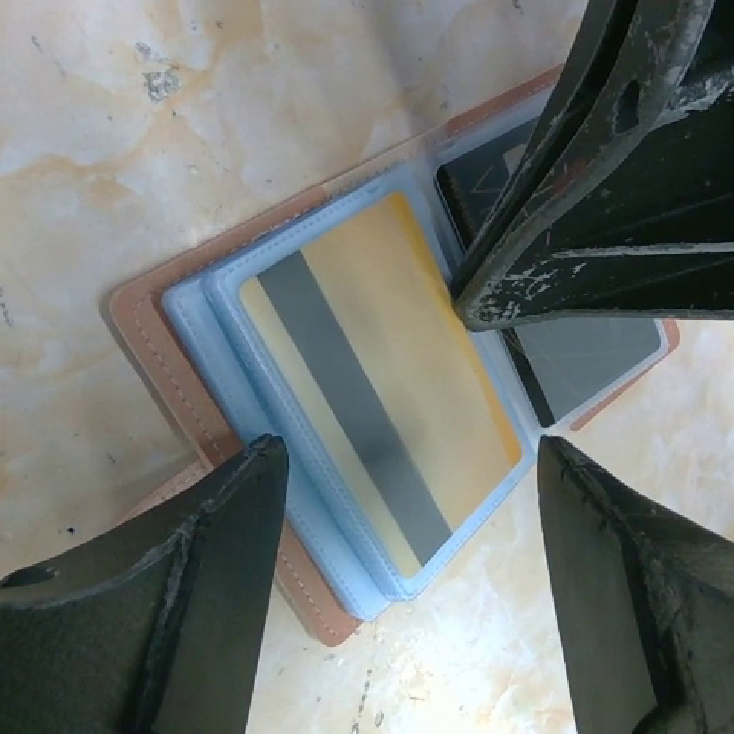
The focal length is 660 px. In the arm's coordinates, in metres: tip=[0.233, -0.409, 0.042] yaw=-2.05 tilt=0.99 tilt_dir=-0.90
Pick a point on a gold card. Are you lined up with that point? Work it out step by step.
Gold card: at (378, 390)
Spot straight below the gripper: (374, 445)
Gap right in the image: about 0.000 m
Gap up in the image: about 0.013 m
Image right, in the arm's axes = (cos(yaw), sin(yaw)) = (cos(-2.05), sin(-2.05)) = (-0.461, -0.887)
Image up, in the arm's axes = (-sin(yaw), cos(yaw)) = (0.887, -0.461)
Move = gap right * image right + gap up * image up = 0.000 * (-0.461, -0.887) + 0.013 * (0.887, -0.461) = (0.012, -0.006) m
Target = tip + move = (0.233, -0.409) + (0.012, -0.006) = (0.245, -0.415) m
Length of the move = sqrt(0.012^2 + (-0.006)^2) = 0.013 m
Lined up (within 0.02 m)? 0.013 < 0.02, so yes
